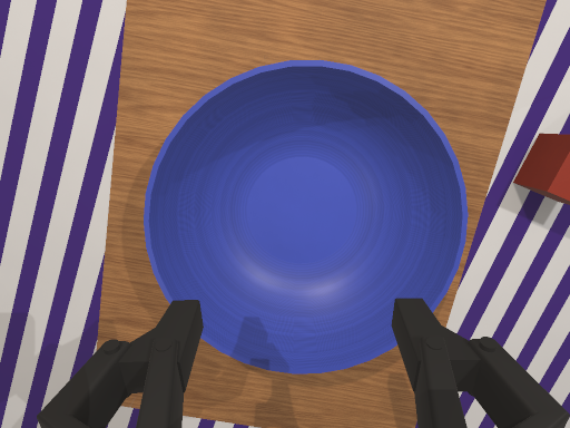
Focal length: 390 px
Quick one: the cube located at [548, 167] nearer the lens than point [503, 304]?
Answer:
Yes.
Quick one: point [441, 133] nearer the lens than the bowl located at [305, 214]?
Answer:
Yes.
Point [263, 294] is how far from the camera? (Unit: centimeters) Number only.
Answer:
27.0
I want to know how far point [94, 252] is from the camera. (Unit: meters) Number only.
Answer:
0.279
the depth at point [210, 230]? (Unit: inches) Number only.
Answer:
10.2
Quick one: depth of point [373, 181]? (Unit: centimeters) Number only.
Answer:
26.0
